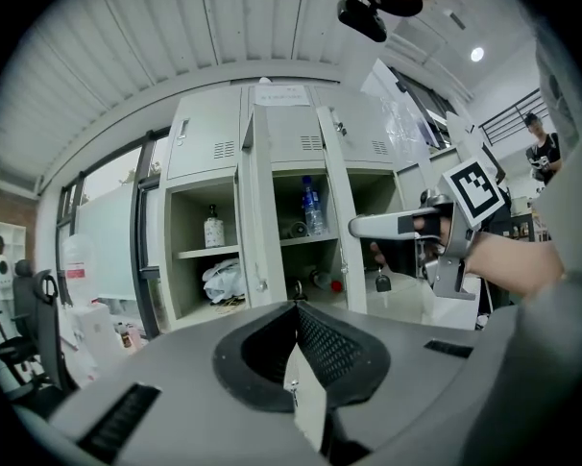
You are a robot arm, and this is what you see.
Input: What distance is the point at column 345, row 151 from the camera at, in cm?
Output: Roughly 45.6 cm
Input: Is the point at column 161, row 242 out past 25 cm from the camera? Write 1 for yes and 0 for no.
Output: 1
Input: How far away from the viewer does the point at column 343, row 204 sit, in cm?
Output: Roughly 19.3 cm
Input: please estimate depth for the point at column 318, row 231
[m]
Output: Roughly 0.495 m
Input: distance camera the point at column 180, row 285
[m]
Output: Roughly 0.409 m
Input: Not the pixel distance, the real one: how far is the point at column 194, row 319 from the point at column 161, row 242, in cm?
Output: Roughly 26.1 cm
